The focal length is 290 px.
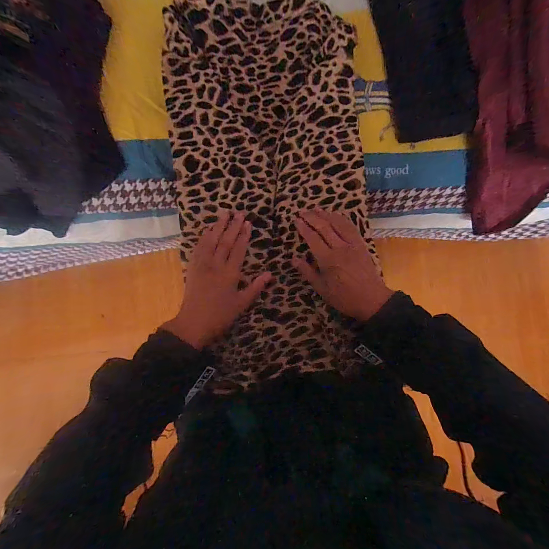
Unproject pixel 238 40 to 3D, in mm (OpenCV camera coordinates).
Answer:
(-54, -356, 453)

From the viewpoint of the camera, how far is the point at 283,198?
17.82 inches

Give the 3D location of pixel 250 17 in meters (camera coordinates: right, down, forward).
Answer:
(-0.035, -0.394, 0.455)

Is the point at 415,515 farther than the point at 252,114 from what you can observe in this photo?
No

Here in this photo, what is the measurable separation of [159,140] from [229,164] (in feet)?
0.41

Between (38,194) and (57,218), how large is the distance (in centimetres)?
4.6

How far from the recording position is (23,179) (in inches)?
18.18

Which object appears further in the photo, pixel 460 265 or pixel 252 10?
pixel 460 265

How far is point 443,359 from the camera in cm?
39.7

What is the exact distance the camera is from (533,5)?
36.3cm

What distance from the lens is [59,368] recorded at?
1.16 m

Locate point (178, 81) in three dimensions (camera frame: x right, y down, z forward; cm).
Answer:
(-13.5, -27.6, 42.9)

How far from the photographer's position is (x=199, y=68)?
0.43 meters

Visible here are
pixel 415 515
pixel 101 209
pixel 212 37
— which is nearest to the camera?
pixel 415 515

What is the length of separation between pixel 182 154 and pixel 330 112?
0.23 meters

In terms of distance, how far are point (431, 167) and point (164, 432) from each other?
1.908 feet

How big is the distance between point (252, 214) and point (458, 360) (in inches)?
14.10

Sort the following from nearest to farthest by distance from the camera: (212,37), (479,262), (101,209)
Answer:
(212,37), (101,209), (479,262)

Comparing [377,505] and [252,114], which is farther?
[252,114]

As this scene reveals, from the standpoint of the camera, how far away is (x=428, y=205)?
0.54 m

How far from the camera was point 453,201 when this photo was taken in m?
0.53

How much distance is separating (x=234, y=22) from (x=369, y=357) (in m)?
0.53

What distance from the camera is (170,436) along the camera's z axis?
0.41 metres
